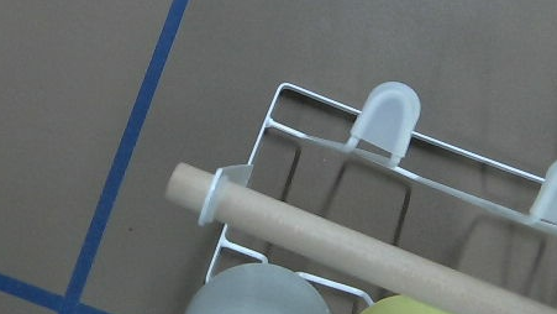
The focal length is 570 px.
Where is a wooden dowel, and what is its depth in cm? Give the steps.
Location: (499, 310)
Edges: (432, 305), (447, 267)
Size in the image = √((447 − 432)² + (305 − 267)²) = 41 px
Actual size ≈ 1.3 cm
Depth = focal length × actual size ÷ size in the image = 570 × 1.3 ÷ 41 = 18.1 cm
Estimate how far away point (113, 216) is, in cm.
36.0
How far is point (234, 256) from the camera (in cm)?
35.1
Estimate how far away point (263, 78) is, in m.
0.368
